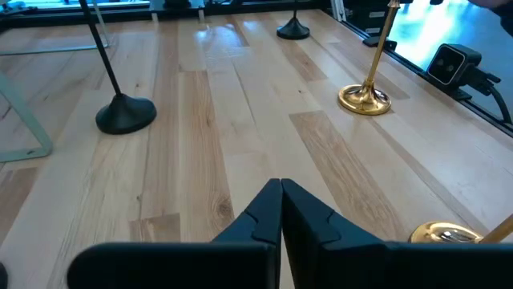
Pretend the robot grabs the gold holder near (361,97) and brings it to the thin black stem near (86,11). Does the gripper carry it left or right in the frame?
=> Left
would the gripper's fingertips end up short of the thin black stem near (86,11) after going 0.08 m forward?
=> Yes
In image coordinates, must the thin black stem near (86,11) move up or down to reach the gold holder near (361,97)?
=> Down
